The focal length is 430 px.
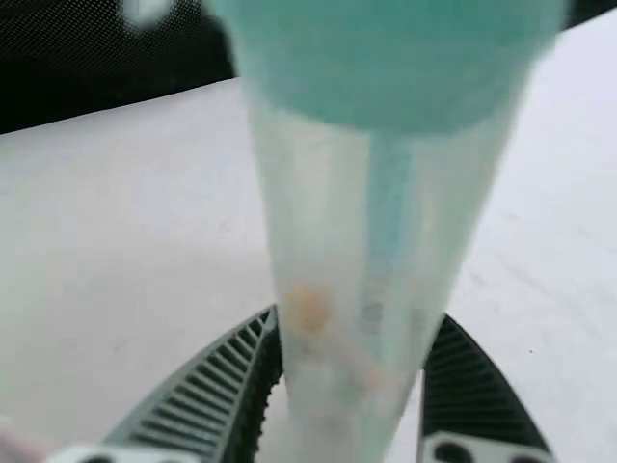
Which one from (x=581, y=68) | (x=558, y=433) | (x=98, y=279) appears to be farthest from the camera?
(x=581, y=68)

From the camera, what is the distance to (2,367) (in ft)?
0.805

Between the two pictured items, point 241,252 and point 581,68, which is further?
point 581,68

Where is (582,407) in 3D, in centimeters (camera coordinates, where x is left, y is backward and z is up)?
(-13.3, -21.0, -8.4)

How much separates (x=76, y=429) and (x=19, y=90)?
0.331 metres

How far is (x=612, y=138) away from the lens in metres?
0.341

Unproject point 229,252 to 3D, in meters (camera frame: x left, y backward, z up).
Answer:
(0.052, -0.289, -0.012)

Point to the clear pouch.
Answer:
[367, 289]

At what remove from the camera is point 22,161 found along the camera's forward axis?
1.207 ft

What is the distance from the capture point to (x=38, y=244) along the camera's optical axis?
305mm

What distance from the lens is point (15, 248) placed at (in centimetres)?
30.4

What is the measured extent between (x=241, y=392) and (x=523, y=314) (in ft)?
0.659

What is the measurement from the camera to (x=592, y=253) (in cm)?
26.9

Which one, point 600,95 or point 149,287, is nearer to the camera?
point 149,287

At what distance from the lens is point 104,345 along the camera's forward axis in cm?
25.0

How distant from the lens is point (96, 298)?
0.272m

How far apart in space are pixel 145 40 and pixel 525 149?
0.343m

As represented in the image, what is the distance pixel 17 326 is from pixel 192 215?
12.5 cm
